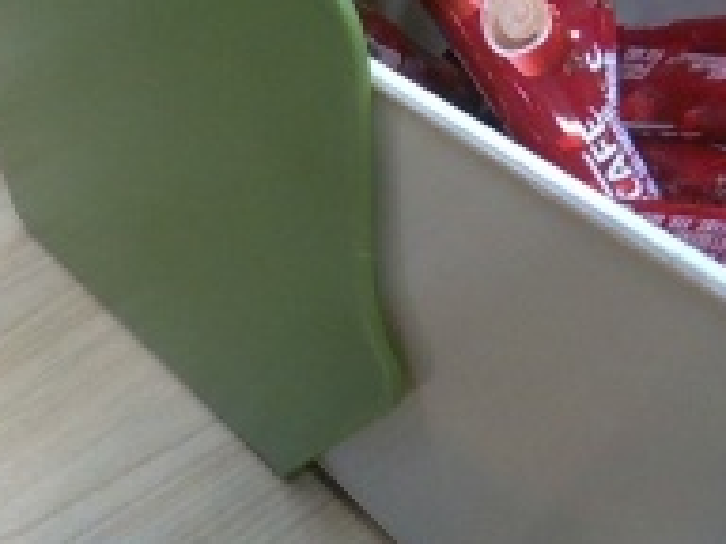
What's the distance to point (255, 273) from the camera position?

The camera is 6.0 in from point (255, 273).

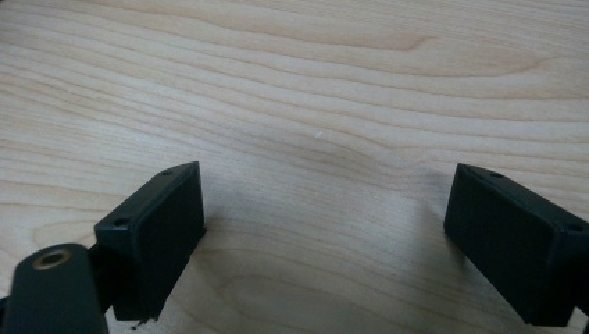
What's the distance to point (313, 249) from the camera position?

The camera is 3.8 in from point (313, 249).

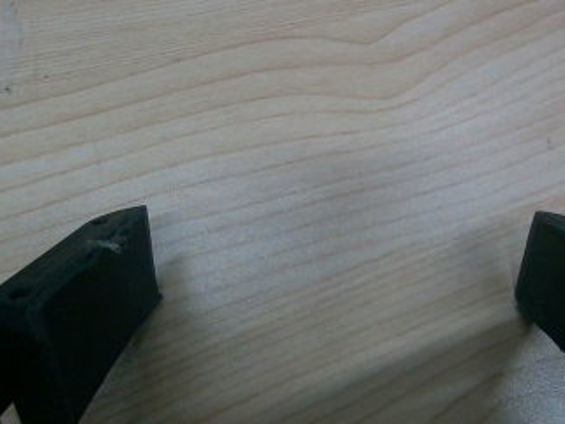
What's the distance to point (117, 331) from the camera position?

The camera is 3.0 in from point (117, 331).

